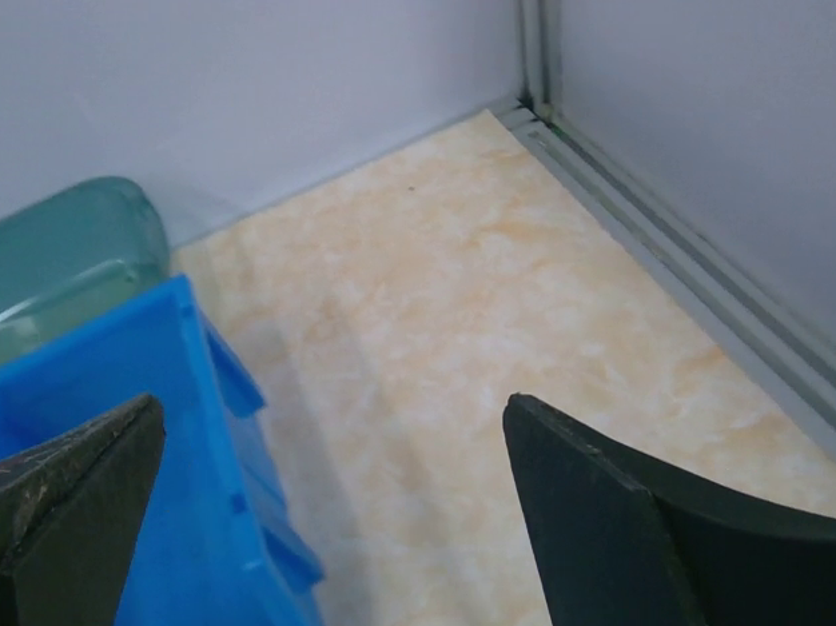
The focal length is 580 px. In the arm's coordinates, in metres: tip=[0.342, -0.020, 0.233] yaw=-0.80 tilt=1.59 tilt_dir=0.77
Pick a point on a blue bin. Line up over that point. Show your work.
Blue bin: at (223, 577)
Spot straight below the gripper: (472, 620)
Offset right in the picture ≈ -0.149 m
Offset up in the picture ≈ 0.035 m
Picture right, in the arm's axes = (cos(yaw), sin(yaw)) = (cos(-0.80), sin(-0.80)) = (0.697, -0.717)
Picture up, in the arm's axes = (-sin(yaw), cos(yaw)) = (0.717, 0.697)
Move = offset right * picture right + offset up * picture up = -0.149 * (0.697, -0.717) + 0.035 * (0.717, 0.697) = (-0.079, 0.131) m
New position = tip + move = (0.342, -0.020) + (-0.079, 0.131) = (0.263, 0.111) m
Length of the move = sqrt((-0.079)^2 + 0.131^2) = 0.153 m
Lined up before the move (within 0.02 m)? 0.153 >= 0.02, so no
